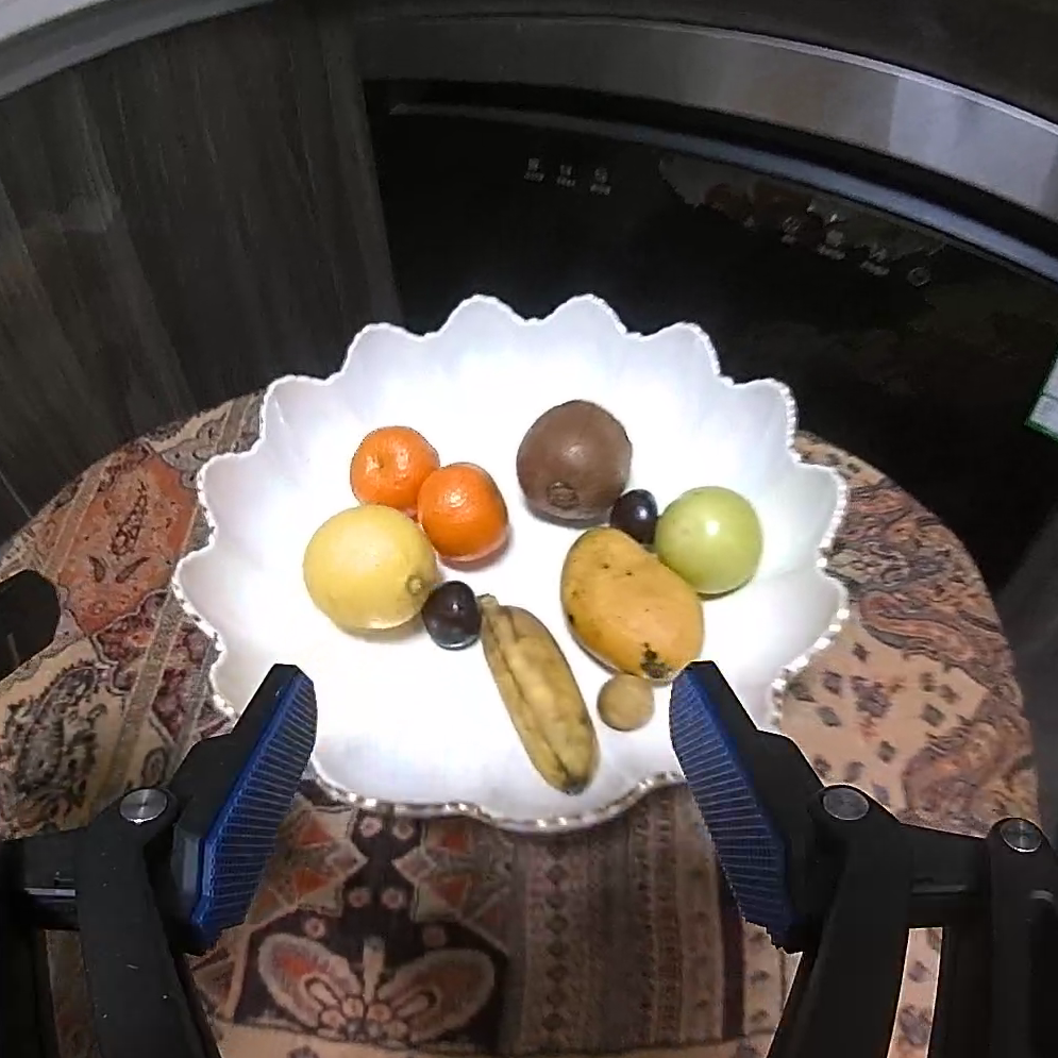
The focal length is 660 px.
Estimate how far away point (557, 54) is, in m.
0.354
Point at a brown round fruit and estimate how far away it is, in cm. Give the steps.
Pixel: (573, 460)
Opposite edges: (555, 523), (592, 402)
Size in pixels = √((592 - 555)² + (523 - 402)²) = 127 px
Real size ≈ 6.1 cm
Depth = focal length × real size / size in pixels = 660 × 6.1 / 127 = 31.7 cm
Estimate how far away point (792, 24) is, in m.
0.255
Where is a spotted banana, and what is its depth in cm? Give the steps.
Pixel: (541, 700)
Opposite edges: (504, 706), (573, 675)
Size in pixels = √((573 - 504)² + (706 - 675)²) = 76 px
Real size ≈ 2.9 cm
Depth = focal length × real size / size in pixels = 660 × 2.9 / 76 = 25.2 cm
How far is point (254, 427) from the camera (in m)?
0.420
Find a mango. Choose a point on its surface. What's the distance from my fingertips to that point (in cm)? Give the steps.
Where the fingertips would meet: pixel (495, 679), depth ≈ 12.9 cm
Mango: pixel (628, 607), depth ≈ 25.4 cm
Forward = object depth - fingertip depth = 25.4 - 12.9 = 12.5 cm
Right of the fingertips ≈ 5.4 cm
Down from the fingertips ≈ 0.7 cm
Total distance = √(forward² + right² + down²) = √(12.5² + 5.4² + 0.7²) = 13.6 cm
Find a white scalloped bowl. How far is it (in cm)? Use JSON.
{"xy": [555, 373], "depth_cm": 36.5}
